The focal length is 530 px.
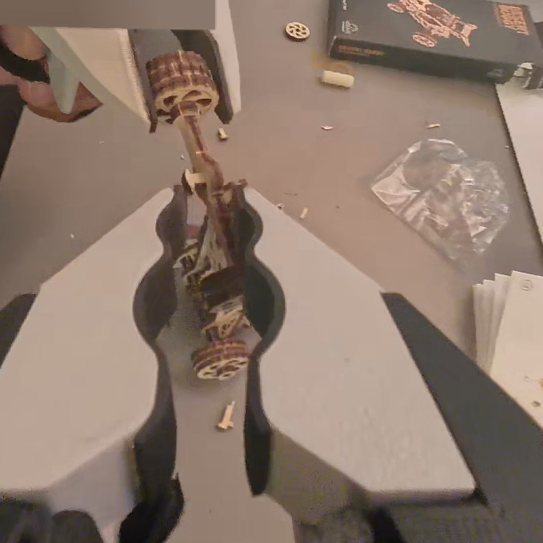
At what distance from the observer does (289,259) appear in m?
0.104

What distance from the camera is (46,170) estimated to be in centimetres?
35.1

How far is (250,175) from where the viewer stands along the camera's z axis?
1.265 ft

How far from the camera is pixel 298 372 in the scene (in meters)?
0.081

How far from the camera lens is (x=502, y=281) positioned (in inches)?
13.92

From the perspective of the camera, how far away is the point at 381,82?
460 mm

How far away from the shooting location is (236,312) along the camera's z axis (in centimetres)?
29.1

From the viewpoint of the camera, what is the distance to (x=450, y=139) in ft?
1.447
